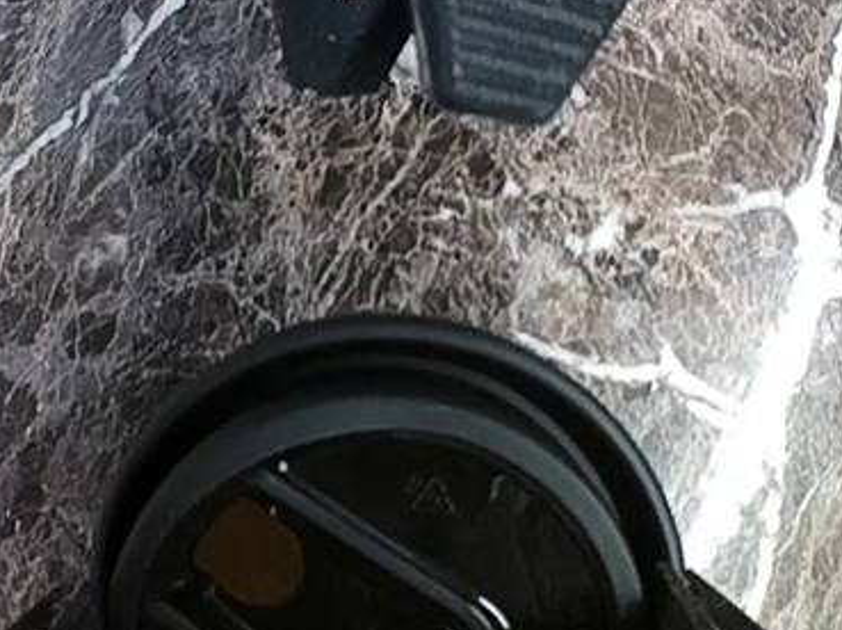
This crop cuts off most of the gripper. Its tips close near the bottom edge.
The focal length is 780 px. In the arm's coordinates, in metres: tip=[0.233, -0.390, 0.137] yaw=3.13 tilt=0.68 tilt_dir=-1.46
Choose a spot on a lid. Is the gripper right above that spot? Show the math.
Lid: pixel (379, 574)
Going straight down, the gripper lands at: (378, 626)
Gap right in the picture ≈ 0.001 m
Gap up in the picture ≈ 0.009 m
Picture right, in the arm's axes = (cos(yaw), sin(yaw)) = (cos(3.13), sin(3.13)) = (-1.000, 0.012)
Picture up, in the arm's axes = (-sin(yaw), cos(yaw)) = (-0.012, -1.000)
Move = gap right * picture right + gap up * picture up = 0.001 * (-1.000, 0.012) + 0.009 * (-0.012, -1.000) = (-0.001, -0.009) m
Target = tip + move = (0.233, -0.390) + (-0.001, -0.009) = (0.232, -0.399) m
Length of the move = sqrt((-0.001)^2 + (-0.009)^2) = 0.009 m
Lined up (within 0.02 m)? 0.009 < 0.02, so yes
